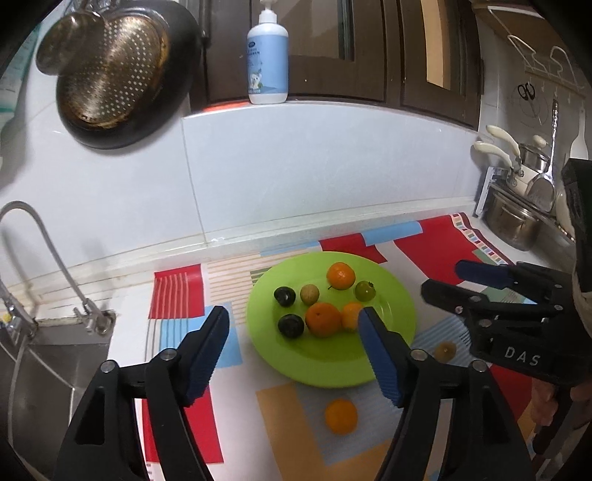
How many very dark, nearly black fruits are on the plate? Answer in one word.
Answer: Two
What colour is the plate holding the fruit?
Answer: Lime green
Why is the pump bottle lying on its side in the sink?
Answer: It isn't in the sink; the pump bottle is standing upright on a ledge by the cupboards.
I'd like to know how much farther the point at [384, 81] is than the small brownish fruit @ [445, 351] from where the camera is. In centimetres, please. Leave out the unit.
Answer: 13.0
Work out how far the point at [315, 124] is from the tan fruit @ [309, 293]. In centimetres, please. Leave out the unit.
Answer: 24.2
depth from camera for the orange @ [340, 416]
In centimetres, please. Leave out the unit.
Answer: 16.1
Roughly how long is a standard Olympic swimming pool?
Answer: 50 metres
